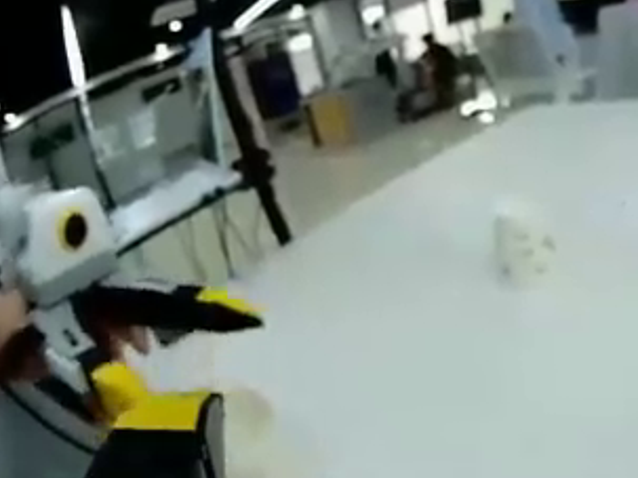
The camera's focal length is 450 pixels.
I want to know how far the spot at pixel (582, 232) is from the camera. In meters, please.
Roughly 0.46 meters

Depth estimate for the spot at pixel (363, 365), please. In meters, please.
Roughly 0.42 meters

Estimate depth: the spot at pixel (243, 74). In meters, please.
Roughly 5.62 meters

